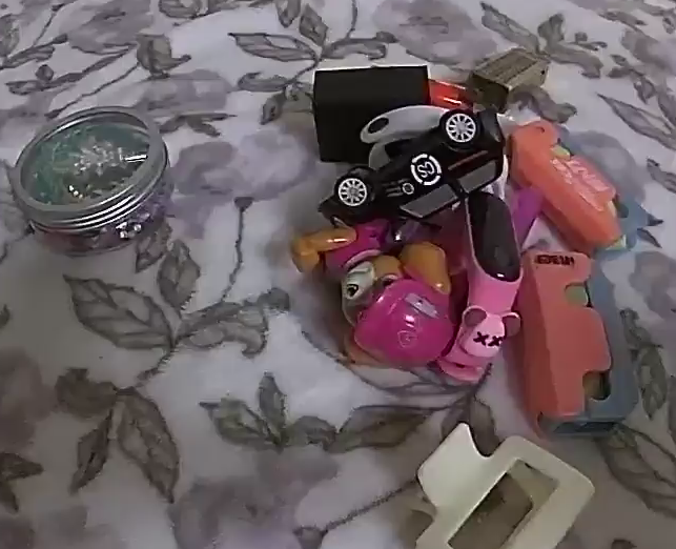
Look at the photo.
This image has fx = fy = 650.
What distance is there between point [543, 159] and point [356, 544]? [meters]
Estimated: 0.182m.
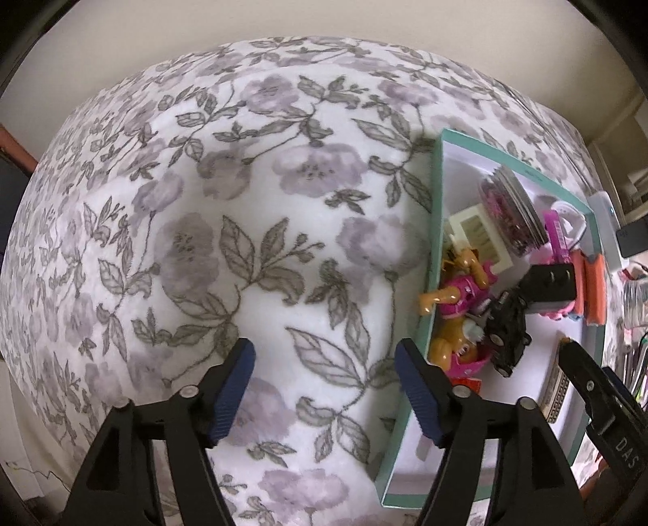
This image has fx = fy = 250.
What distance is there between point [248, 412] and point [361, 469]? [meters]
Estimated: 0.093m.
